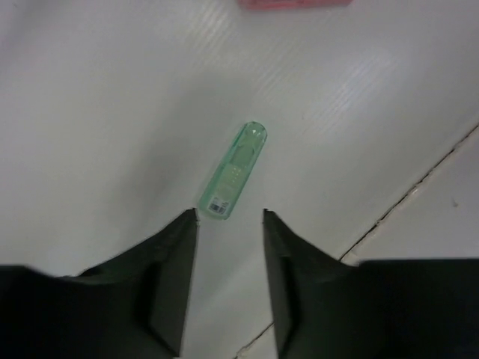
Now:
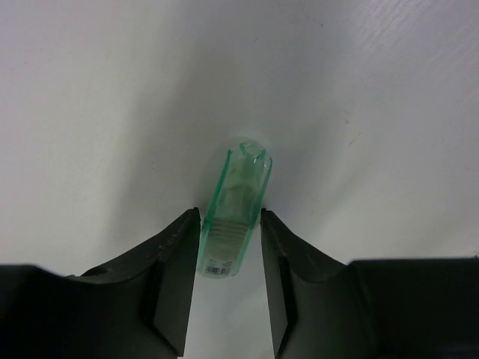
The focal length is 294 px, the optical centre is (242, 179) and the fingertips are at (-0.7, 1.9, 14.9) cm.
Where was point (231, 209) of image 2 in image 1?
[238, 160]
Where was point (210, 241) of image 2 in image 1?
[218, 181]
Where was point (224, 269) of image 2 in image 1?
[222, 208]
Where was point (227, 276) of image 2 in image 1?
[223, 215]
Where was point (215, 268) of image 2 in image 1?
[217, 205]
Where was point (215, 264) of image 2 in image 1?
[217, 202]
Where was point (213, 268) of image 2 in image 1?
[215, 205]
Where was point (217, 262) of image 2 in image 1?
[219, 201]
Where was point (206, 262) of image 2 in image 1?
[211, 199]
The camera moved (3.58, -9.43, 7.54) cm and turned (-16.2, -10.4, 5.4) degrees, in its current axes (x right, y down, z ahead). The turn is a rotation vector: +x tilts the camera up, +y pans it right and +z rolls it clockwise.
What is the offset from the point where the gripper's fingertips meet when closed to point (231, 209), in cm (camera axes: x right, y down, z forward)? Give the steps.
In image 1: (238, 160)
Lens distortion: small
Corrected for the turn = (238, 160) rotated by (16.2, 10.4, -5.4) degrees = (287, 69)
Parallax in y = 69 - 209 = -140 px
Pixels from centre = 69 - 179 = -110 px
Depth = (focal length * move down - pixels from centre * move ahead) / parallax = (294 * (-9.43) - (-110) * 7.54) / (-140) = (-2772.42 - (-829.4)) / (-140) = -1943.02 / (-140) = 13.9 cm
Right of the camera = (x - centre x) * depth / focal length = (231 - 242) * 13.9 / 294 = -0.5 cm
Down from the camera = (y - centre y) * depth / focal length = (209 - 179) * 13.9 / 294 = 1.4 cm
Offset = (right, down, depth) - fingertips = (-0.5, 1.4, 13.9) - (-0.7, 1.9, 14.9) = (0.2, -0.5, -1.0) cm
If I closed now, would that point be between the fingertips? maybe
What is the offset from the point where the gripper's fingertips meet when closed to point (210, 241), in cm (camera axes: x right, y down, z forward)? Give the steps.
In image 1: (218, 181)
Lens distortion: small
Corrected for the turn = (218, 181) rotated by (16.2, 10.4, -5.4) degrees = (268, 95)
Parallax in y = 95 - 241 = -146 px
Pixels from centre = 95 - 179 = -84 px
Depth = (focal length * move down - pixels from centre * move ahead) / parallax = (294 * (-9.43) - (-84) * 7.54) / (-146) = (-2772.42 - (-633.36)) / (-146) = -2139.06 / (-146) = 14.7 cm
Right of the camera = (x - centre x) * depth / focal length = (210 - 242) * 14.7 / 294 = -1.6 cm
Down from the camera = (y - centre y) * depth / focal length = (241 - 179) * 14.7 / 294 = 3.1 cm
Offset = (right, down, depth) - fingertips = (-1.6, 3.1, 14.7) - (-0.7, 1.9, 14.9) = (-0.9, 1.2, -0.2) cm
If I closed now, would that point be between the fingertips? yes
